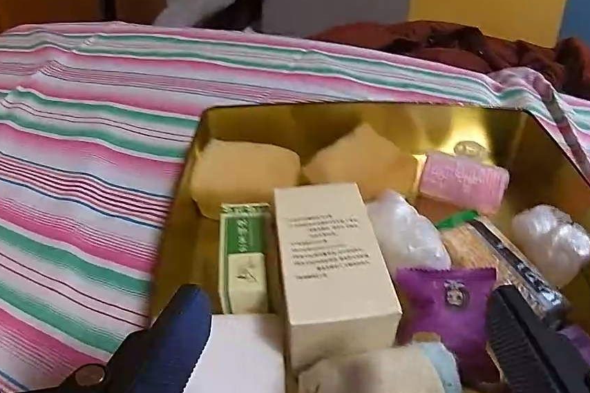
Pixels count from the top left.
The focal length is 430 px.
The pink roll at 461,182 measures 3.6 centimeters across.
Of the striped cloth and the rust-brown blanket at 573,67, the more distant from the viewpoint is the rust-brown blanket.
